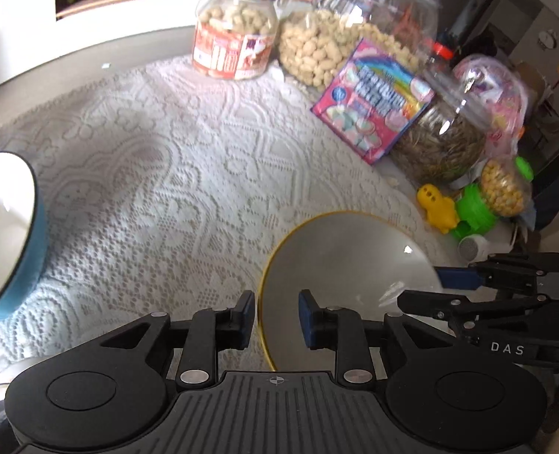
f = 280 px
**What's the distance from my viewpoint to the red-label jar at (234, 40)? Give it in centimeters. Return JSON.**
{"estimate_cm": 30.2}

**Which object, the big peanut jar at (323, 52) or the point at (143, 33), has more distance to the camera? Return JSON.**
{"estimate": "point at (143, 33)"}

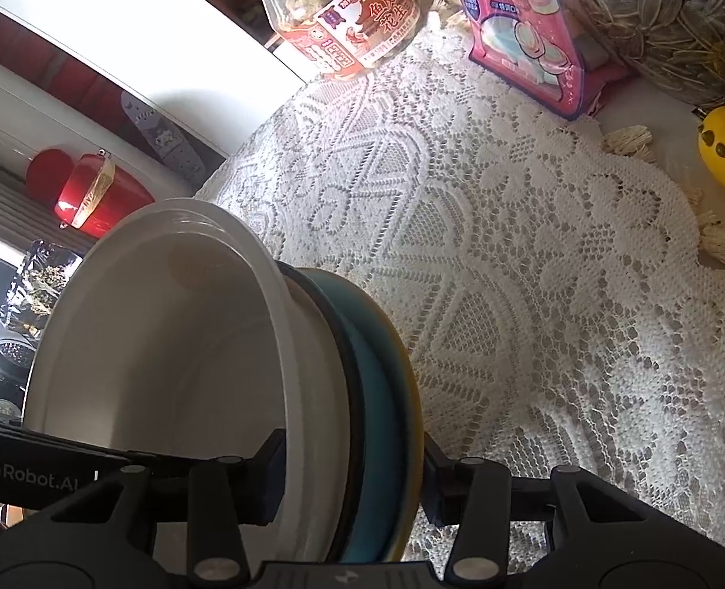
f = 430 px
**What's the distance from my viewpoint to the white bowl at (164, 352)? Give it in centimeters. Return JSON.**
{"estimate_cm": 15.4}

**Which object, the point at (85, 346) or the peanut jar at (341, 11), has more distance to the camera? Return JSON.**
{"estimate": "peanut jar at (341, 11)"}

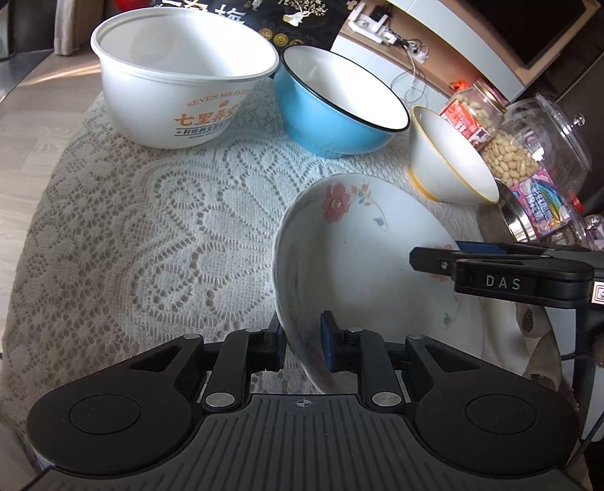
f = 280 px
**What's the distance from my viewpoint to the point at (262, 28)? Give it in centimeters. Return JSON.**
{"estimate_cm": 24.8}

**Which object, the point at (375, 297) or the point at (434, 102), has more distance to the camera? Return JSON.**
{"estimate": "point at (434, 102)"}

